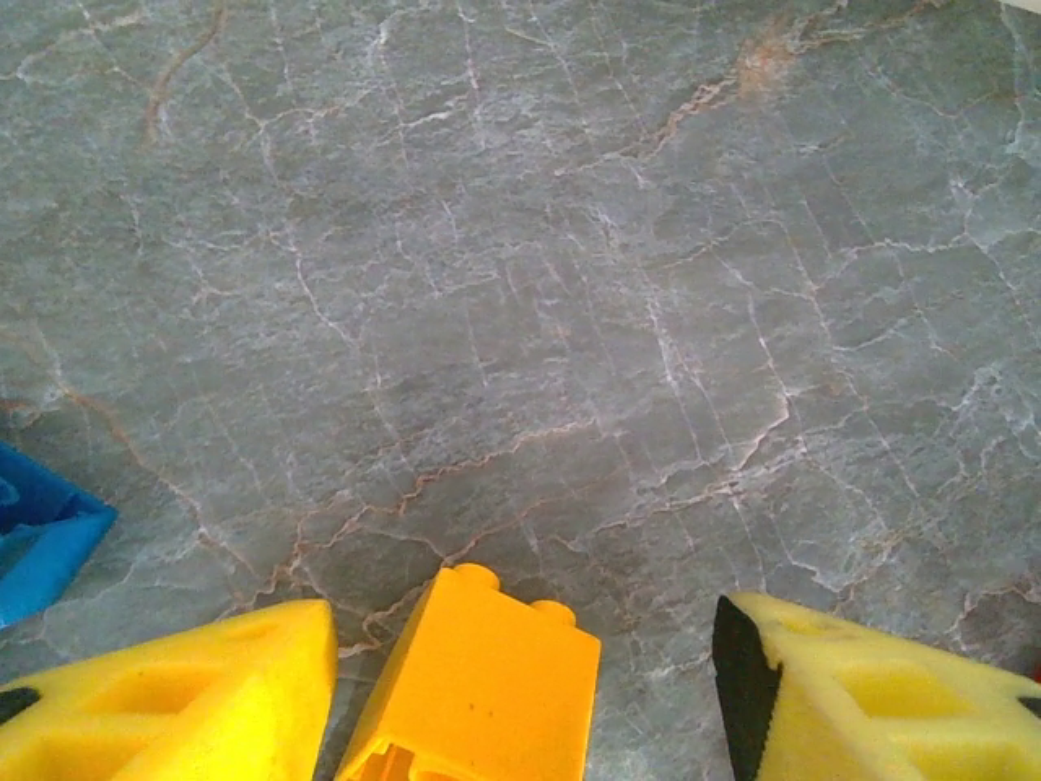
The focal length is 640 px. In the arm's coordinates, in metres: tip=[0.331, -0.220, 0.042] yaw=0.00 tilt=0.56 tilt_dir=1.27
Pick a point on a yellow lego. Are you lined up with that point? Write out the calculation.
Yellow lego: at (482, 698)
Where the gripper would land: (506, 606)
Error right in the picture ≈ -0.006 m
Error up in the picture ≈ -0.012 m
Picture right, in the arm's axes = (cos(yaw), sin(yaw)) = (cos(0.00), sin(0.00)) = (1.000, 0.000)
Picture up, in the arm's axes = (-sin(yaw), cos(yaw)) = (0.000, 1.000)
Move = error right × picture right + error up × picture up = -0.006 × (1.000, 0.000) + (-0.012) × (0.000, 1.000) = (-0.006, -0.012) m
Goal = tip + move = (0.331, -0.220) + (-0.006, -0.012) = (0.325, -0.232) m
Distance to move = √((-0.006)² + (-0.012)²) = 0.013 m
Lined up (within 0.02 m)? 0.013 < 0.02, so yes
